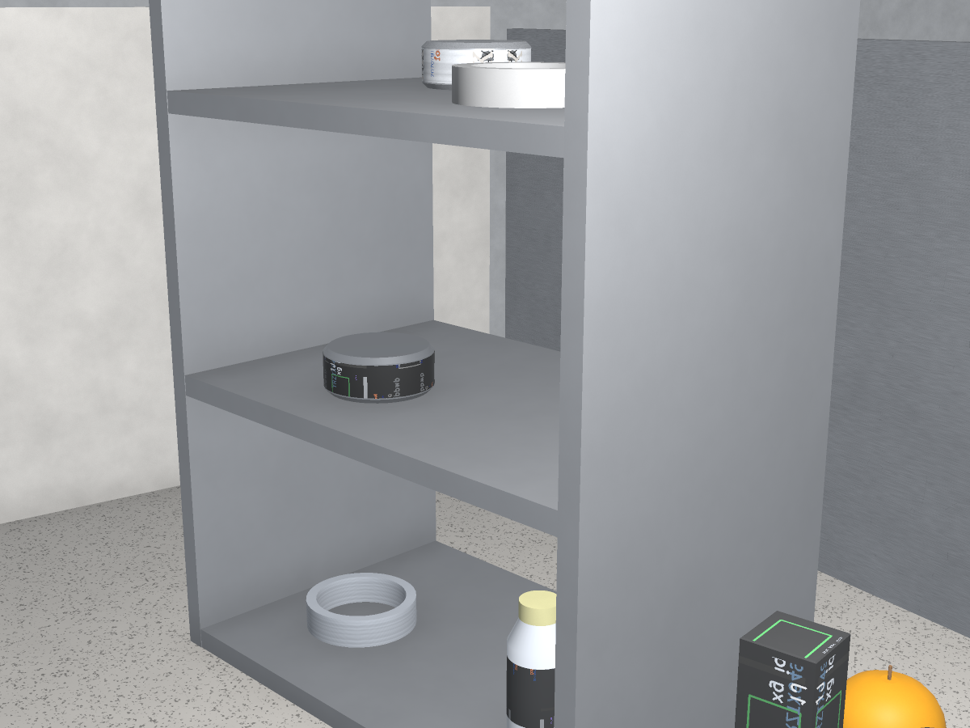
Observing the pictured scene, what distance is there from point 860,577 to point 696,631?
47.4 cm

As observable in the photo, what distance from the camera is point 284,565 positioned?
115.3 centimetres

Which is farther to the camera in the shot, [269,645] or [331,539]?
[331,539]

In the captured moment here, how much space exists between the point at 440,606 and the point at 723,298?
45.5cm

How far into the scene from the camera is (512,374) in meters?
1.05

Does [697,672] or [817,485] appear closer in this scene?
[697,672]

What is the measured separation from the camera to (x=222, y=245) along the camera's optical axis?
3.424 ft

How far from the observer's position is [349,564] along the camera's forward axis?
1207 mm

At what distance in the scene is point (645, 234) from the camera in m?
0.75

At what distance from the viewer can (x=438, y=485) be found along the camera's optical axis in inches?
33.10

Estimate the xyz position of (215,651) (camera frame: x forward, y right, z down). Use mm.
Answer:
(1091, -224, 239)

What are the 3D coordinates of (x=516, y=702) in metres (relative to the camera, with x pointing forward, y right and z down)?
(0.924, 0.023, 0.239)

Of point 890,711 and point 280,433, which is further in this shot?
point 280,433

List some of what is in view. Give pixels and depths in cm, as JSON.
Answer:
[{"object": "can", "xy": [378, 367], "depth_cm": 95.8}, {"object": "bottle", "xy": [532, 662], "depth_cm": 90.9}]

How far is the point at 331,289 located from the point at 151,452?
0.42 m

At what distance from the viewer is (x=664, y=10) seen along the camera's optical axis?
72.0cm

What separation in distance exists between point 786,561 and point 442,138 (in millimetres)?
396

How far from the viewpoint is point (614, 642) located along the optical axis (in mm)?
803
